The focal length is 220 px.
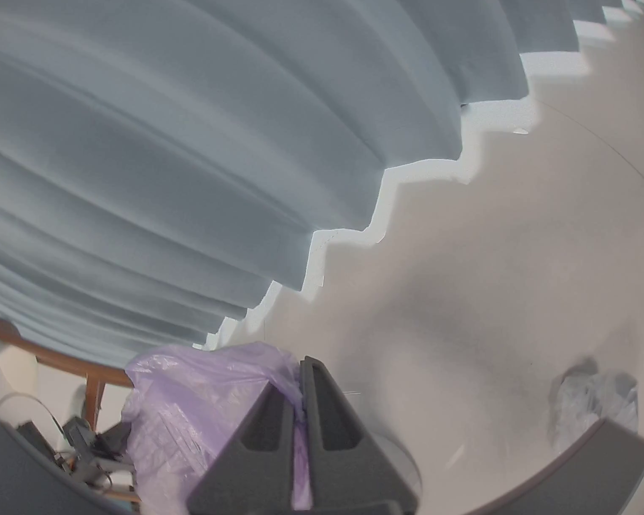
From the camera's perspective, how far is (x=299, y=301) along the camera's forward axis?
515 mm

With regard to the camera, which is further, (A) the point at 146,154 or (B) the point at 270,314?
(B) the point at 270,314

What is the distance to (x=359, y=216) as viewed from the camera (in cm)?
39.7

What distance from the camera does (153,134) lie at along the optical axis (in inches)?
10.94

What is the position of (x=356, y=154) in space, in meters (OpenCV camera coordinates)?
(0.063, -0.183, 0.369)

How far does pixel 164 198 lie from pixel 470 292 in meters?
0.486

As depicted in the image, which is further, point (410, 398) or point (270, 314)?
point (270, 314)

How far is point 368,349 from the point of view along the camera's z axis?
344 millimetres

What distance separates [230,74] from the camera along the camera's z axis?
0.713 feet

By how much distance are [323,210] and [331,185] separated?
6.1cm

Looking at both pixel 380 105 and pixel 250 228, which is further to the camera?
pixel 250 228

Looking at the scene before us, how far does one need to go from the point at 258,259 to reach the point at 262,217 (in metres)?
0.088

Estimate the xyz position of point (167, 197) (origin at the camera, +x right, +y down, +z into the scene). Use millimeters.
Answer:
(-257, -101, 305)

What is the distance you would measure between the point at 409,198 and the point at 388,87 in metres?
0.205

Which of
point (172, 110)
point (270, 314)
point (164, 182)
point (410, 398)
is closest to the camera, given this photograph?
point (172, 110)

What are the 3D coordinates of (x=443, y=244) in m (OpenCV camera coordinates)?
(0.190, -0.020, 0.318)

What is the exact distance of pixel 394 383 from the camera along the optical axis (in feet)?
0.954

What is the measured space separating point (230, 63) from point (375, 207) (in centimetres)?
34.0

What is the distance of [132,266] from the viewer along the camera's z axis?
0.378 meters

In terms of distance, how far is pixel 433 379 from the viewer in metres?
0.255

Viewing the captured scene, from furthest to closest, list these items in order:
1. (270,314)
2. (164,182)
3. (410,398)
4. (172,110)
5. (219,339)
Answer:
(219,339) → (270,314) → (164,182) → (410,398) → (172,110)

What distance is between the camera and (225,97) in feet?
0.717

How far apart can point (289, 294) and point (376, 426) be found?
36.1 centimetres
